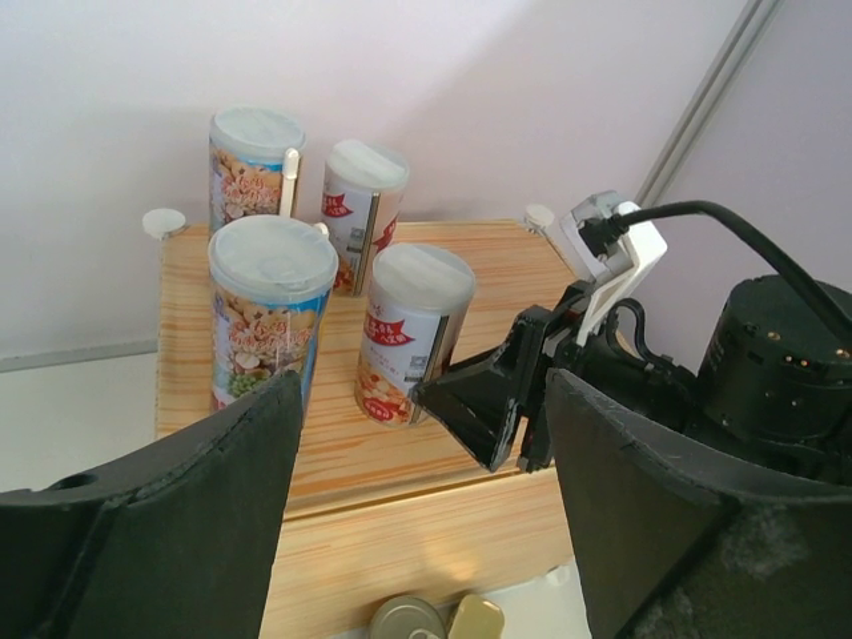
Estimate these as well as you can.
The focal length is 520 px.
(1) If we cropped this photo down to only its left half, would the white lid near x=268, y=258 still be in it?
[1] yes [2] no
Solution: 1
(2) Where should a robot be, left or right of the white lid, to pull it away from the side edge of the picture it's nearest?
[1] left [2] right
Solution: 2
